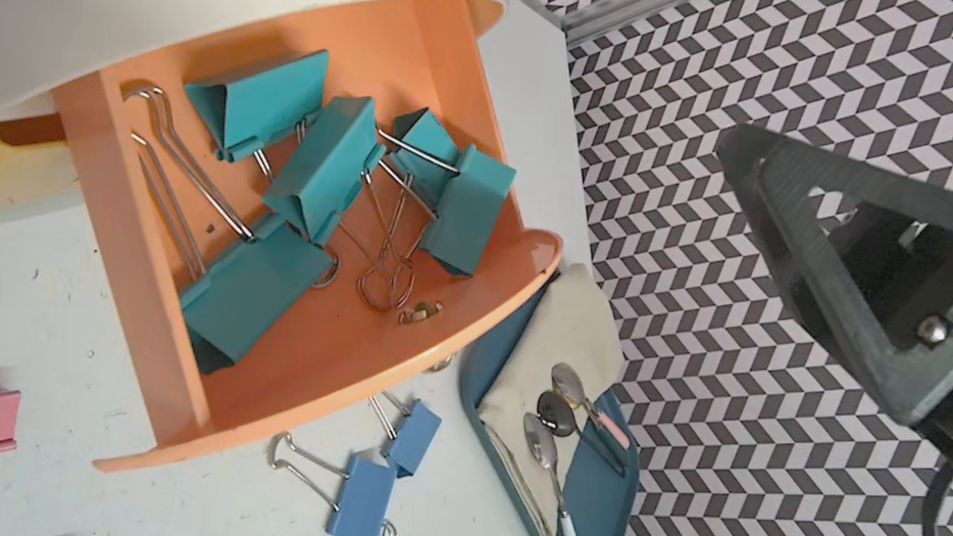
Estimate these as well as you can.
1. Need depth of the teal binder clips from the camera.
around 25.0 cm
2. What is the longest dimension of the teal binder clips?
around 5.6 cm
